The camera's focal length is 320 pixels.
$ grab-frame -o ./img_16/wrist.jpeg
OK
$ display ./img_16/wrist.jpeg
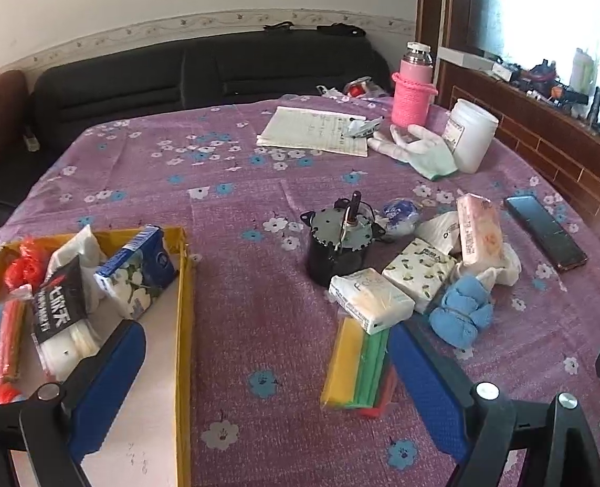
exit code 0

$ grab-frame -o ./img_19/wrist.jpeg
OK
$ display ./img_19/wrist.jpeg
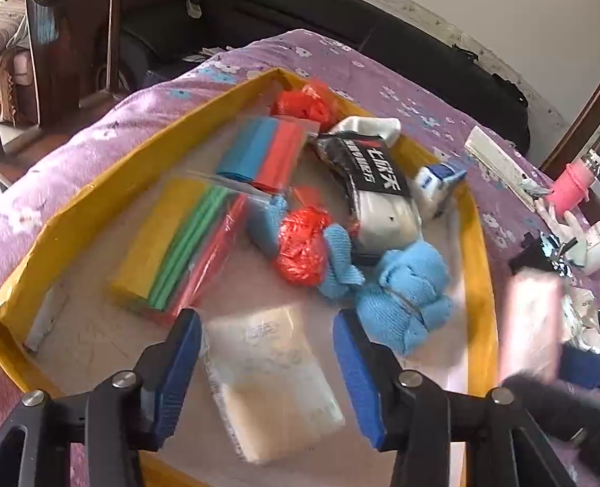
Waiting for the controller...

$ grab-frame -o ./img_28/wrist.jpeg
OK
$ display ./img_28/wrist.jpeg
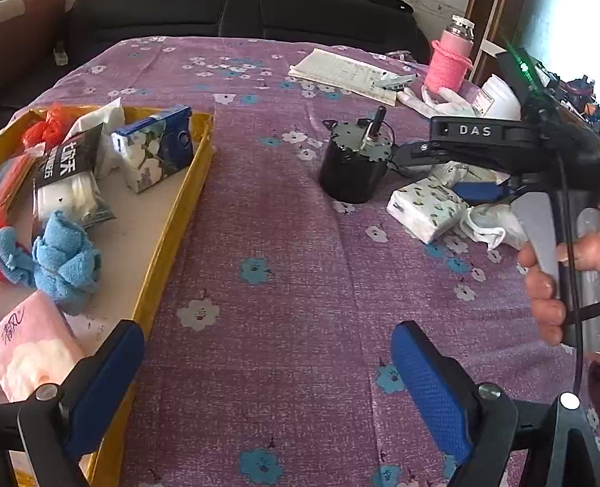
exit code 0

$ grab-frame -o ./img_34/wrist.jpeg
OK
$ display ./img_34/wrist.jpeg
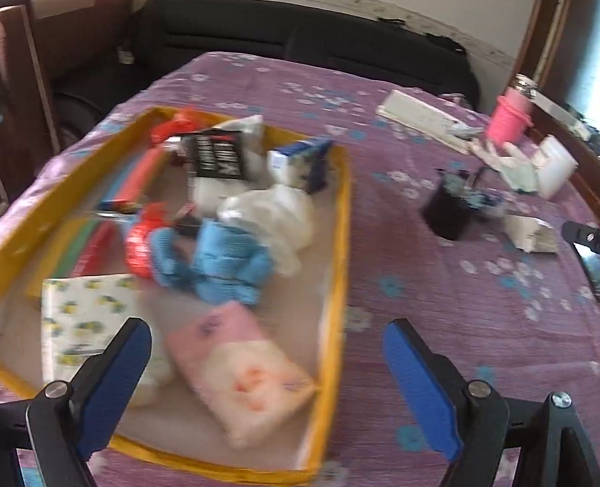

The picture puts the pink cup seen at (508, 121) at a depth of 2 feet.
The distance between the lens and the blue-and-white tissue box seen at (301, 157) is 1 foot.
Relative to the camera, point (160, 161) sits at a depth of 1 foot.
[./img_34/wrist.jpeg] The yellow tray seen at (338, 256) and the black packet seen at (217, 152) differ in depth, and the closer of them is the yellow tray.
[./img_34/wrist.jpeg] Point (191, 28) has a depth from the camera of 4 feet.
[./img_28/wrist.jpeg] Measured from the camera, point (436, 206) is 1 foot away.
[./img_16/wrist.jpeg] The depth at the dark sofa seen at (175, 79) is 4 feet.
